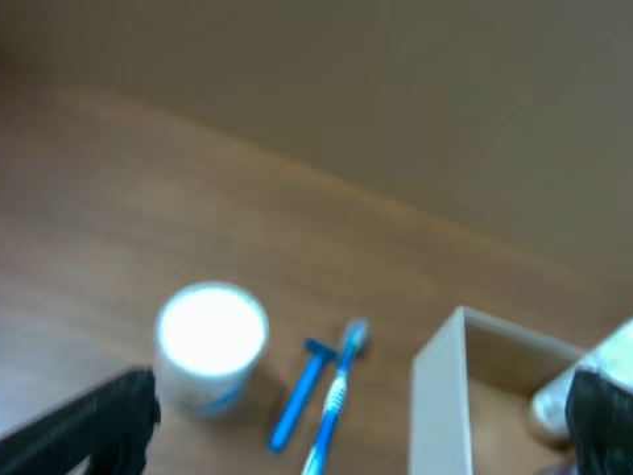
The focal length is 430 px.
In an upside-down mirrored copy of this picture, flipped only top to bottom, which half holds the round white-lidded jar: left or right?
left

Starting from the centre of the picture, which direction leads away from the round white-lidded jar, right or left?
right

